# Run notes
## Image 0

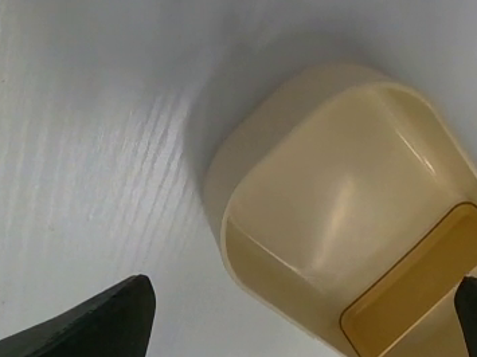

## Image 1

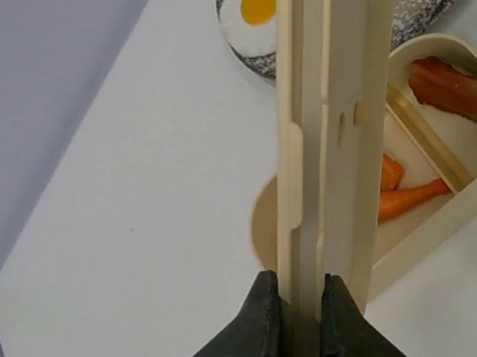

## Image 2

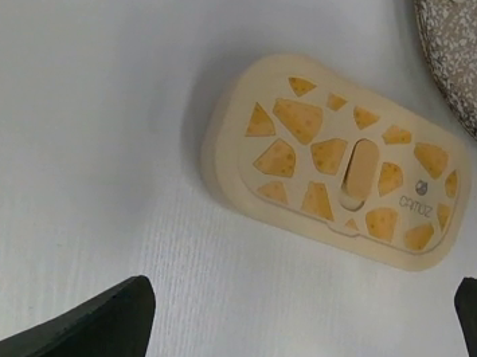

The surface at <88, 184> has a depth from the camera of 32.7 centimetres.
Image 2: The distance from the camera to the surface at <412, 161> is 34.1 centimetres.
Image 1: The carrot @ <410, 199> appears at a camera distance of 30.9 centimetres.
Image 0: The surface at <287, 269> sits 25.4 centimetres from the camera.
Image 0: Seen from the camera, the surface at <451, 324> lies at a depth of 28.8 centimetres.
